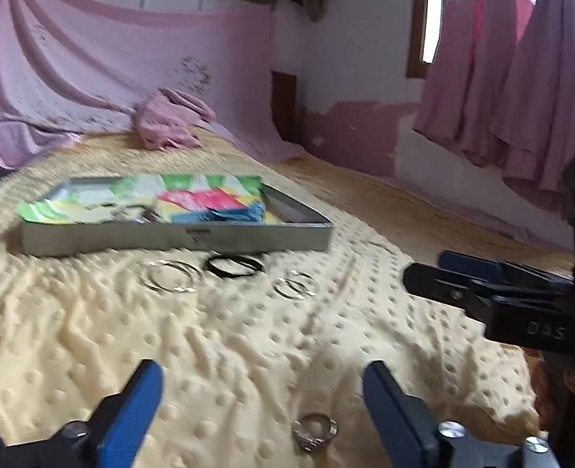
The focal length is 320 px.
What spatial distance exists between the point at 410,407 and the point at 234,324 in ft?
0.495

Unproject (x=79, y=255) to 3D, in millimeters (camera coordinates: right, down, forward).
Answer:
(-188, 14, 251)

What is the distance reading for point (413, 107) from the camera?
122.6 centimetres

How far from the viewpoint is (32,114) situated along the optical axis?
0.984 meters

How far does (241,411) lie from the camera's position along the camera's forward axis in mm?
140

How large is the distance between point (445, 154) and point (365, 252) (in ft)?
3.039

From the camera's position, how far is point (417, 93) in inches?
46.82

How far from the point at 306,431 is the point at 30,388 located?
0.151m

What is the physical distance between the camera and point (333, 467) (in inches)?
4.70

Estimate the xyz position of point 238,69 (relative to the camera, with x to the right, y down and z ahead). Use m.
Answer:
(-0.265, -0.965, 1.700)

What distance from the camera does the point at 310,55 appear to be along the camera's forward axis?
6.037 ft

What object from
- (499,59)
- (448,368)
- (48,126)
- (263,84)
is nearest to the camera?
(448,368)

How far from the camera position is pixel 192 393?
14.6cm

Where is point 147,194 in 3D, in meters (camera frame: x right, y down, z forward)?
(-0.218, -0.067, 0.477)

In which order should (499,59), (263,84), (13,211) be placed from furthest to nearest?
(263,84) → (499,59) → (13,211)

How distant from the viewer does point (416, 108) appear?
120.7cm

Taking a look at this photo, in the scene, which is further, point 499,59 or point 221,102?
point 221,102

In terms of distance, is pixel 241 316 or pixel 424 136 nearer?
pixel 241 316

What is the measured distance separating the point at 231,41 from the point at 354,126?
0.876 m

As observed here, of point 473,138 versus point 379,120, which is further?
point 379,120

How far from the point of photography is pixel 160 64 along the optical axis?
4.855 ft

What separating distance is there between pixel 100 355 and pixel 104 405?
0.103 m

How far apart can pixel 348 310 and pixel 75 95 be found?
60.11 inches
